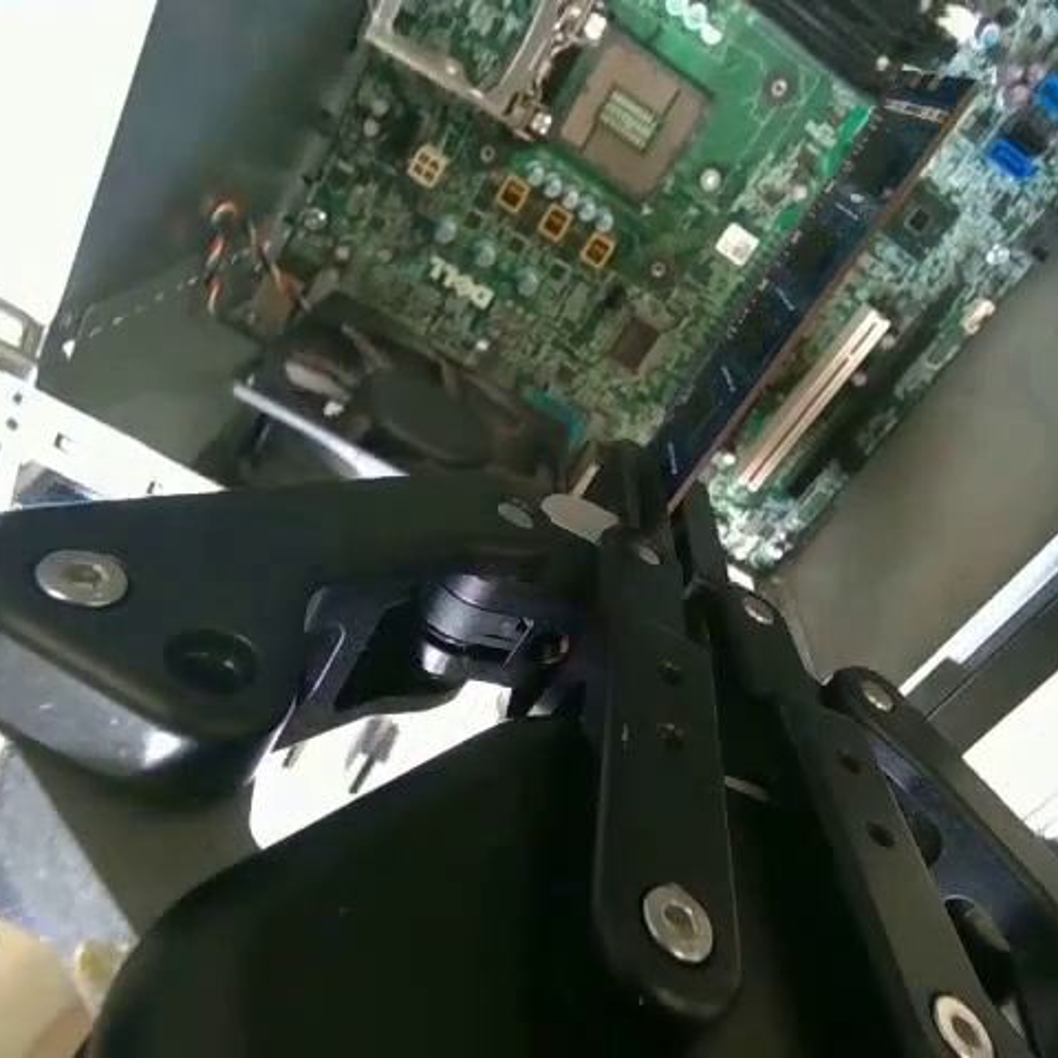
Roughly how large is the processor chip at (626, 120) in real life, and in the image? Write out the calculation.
Physical span ≈ 4.0 cm
Endpoints: (597, 165), (664, 65)
Span in pixels = sqrt((664 - 597)^2 + (165 - 65)^2) = 120 px
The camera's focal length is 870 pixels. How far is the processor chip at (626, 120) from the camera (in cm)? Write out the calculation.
Depth = focal length * physical span / span in pixels = 870 * 4.0 / 120 = 29.0 cm
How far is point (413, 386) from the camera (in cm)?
26.9
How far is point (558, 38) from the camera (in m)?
0.291
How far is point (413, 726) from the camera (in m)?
0.450
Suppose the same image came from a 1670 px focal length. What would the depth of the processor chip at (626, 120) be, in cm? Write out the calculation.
Depth = focal length * physical span / span in pixels = 1670 * 4.0 / 120 = 55.7 cm
